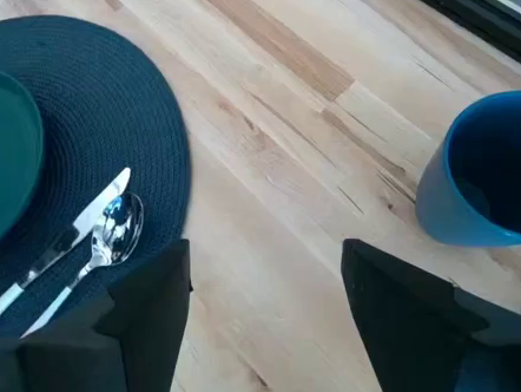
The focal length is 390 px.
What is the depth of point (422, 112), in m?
0.316
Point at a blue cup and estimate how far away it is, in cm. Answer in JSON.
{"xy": [515, 187], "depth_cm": 26.0}
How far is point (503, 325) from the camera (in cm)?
6.1
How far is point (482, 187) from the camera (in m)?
0.285
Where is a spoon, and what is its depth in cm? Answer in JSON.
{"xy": [117, 228], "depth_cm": 29.5}
